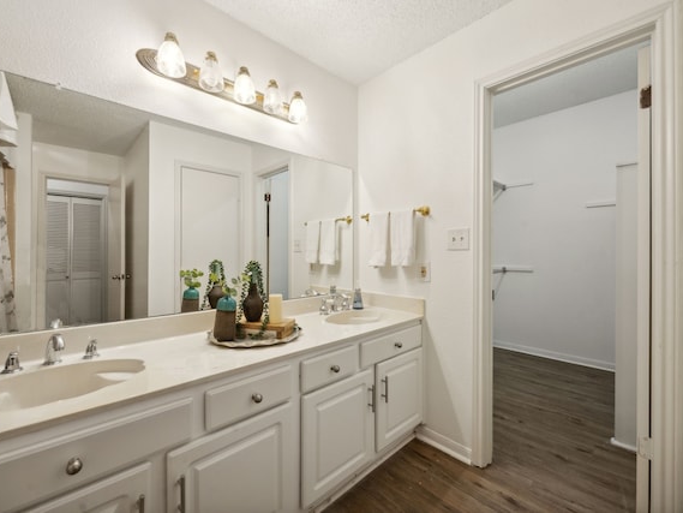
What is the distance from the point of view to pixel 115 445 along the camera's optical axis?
78cm

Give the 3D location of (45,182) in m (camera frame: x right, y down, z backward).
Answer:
(-1.12, -0.28, -1.12)

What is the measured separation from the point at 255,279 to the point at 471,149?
134 cm

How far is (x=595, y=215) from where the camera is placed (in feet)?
10.1

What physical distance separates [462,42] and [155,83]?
1630 mm

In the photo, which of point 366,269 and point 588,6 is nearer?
point 588,6

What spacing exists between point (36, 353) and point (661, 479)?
2.34 m

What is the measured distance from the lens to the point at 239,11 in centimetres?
156

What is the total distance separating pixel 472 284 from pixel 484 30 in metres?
1.36

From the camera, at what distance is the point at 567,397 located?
97.6 inches

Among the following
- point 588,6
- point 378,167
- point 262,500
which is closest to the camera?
point 262,500

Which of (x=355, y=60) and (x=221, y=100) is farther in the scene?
(x=355, y=60)

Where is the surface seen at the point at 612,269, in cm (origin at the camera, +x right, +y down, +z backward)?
(250, 12, -298)

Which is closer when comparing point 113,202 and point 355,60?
point 113,202

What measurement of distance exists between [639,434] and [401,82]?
7.09 ft

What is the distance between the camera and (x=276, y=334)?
1.34 m

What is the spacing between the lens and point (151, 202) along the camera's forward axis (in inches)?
53.7

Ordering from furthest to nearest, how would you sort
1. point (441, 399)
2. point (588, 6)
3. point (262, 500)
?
point (441, 399) → point (588, 6) → point (262, 500)

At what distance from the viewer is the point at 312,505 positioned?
1.28 meters

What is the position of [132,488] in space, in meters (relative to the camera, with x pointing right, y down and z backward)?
(-0.56, 0.62, -0.81)

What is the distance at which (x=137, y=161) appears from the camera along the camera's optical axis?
52.3 inches

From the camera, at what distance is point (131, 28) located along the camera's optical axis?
1275 millimetres

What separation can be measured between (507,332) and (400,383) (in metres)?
2.54
